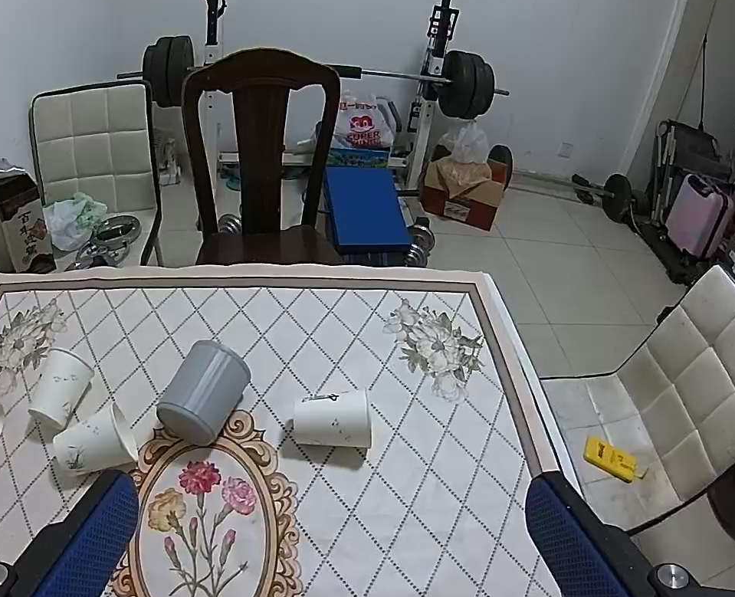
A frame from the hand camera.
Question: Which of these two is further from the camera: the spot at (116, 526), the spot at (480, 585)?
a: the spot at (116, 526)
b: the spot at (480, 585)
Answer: b

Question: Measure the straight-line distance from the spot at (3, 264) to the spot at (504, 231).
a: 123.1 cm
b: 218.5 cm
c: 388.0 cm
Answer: b

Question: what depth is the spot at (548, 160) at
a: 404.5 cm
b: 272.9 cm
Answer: b

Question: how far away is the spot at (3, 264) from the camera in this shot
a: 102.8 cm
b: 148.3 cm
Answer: a

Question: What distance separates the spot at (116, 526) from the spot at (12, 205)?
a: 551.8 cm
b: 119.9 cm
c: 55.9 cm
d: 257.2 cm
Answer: b

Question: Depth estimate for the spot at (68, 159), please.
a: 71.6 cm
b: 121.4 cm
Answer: b

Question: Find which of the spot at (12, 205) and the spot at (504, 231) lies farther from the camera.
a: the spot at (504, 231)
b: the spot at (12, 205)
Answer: a

